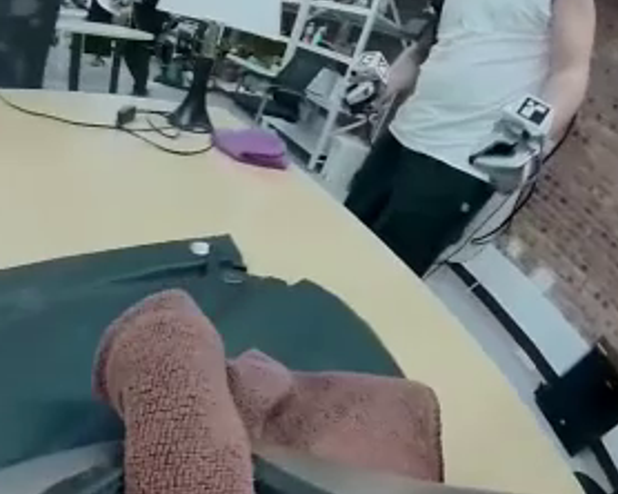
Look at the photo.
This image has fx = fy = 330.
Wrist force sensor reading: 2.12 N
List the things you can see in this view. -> There is a reddish-brown cloth, a dark green fabric, a purple item, a table, cables, shelves and a person holding handheld devices.
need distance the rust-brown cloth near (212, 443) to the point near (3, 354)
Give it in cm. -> 15.6
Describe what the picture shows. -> A reddish-brown cloth lies over dark green fabric on a light wooden table, while a person in a white top and dark bottoms stands beside it with a device at each hand, in a room with shelves and a brick wall.
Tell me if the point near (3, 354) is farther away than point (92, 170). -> nope
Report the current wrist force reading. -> The wrist force reading is 2.12 N.
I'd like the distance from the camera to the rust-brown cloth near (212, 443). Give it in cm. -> 7.4
